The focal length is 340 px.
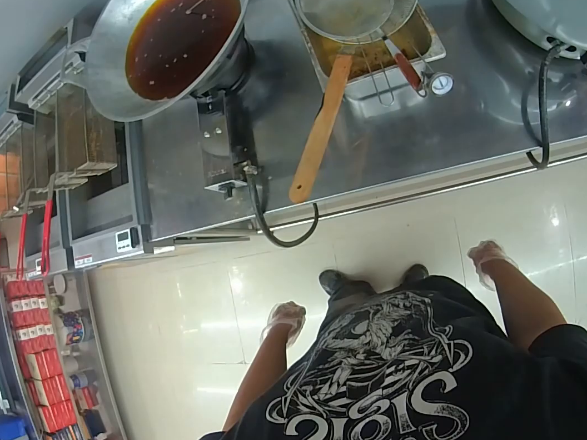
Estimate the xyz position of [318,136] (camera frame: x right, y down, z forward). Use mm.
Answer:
(45, -147, 589)

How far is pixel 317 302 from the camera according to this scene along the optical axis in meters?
1.64

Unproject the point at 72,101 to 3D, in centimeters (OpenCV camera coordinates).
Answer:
(-82.2, -46.2, 103.6)

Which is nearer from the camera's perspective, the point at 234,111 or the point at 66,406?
the point at 234,111

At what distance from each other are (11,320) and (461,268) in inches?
99.50

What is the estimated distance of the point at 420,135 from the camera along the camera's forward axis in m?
0.87

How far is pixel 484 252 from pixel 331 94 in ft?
1.59

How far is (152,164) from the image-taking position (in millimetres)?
985

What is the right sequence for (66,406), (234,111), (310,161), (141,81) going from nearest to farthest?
(310,161) < (141,81) < (234,111) < (66,406)

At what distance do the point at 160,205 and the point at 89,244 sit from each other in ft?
1.34

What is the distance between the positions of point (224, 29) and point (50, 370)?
2142mm

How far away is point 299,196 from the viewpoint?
0.56 m

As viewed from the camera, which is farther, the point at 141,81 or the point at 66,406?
the point at 66,406

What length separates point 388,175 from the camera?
0.97m

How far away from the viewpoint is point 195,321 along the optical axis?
2.03 metres

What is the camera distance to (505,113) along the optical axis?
967mm

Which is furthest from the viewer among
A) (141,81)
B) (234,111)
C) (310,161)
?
(234,111)

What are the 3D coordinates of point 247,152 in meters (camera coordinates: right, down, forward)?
(-0.121, -0.182, 0.896)

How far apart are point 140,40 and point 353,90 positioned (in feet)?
1.91

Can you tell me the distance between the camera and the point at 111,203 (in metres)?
1.14

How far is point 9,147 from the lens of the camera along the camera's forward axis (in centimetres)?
111.0

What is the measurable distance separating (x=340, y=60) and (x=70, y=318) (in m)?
2.40
